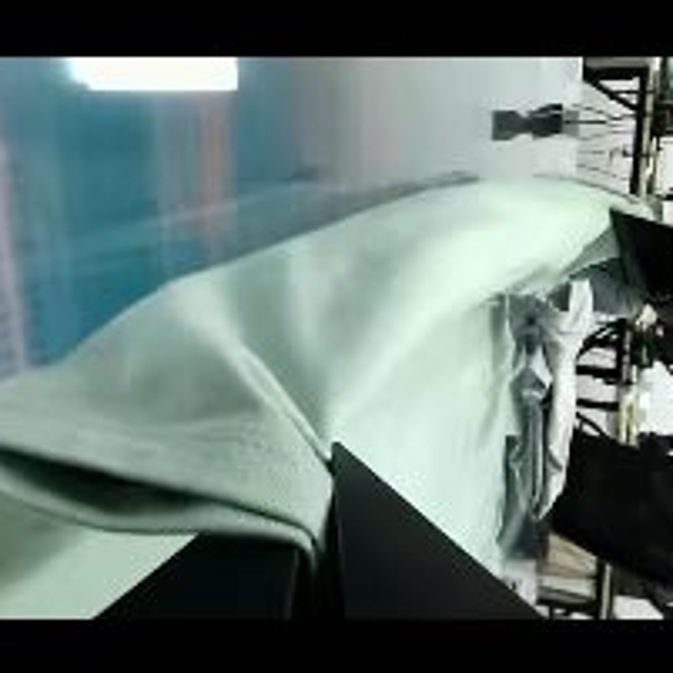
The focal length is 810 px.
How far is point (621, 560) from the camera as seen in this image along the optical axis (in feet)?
6.85

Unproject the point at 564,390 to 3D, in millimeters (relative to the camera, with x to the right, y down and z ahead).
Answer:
(281, 66, 999)

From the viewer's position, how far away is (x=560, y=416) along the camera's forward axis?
102.9 centimetres

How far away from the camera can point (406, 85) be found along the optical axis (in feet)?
1.52

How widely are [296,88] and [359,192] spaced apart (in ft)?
0.28

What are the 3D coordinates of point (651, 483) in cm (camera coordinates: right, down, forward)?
(79.6, 37.3, 204.4)

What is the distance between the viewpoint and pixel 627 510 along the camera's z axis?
2.07m

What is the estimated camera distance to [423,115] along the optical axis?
1.622 feet

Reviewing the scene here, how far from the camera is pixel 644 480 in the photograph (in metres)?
2.05

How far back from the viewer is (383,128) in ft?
1.44

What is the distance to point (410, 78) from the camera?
46.4 cm

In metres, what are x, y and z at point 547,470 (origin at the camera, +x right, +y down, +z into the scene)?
(0.271, 0.173, 1.038)

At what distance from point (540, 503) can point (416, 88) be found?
716 millimetres

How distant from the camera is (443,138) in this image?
20.99 inches
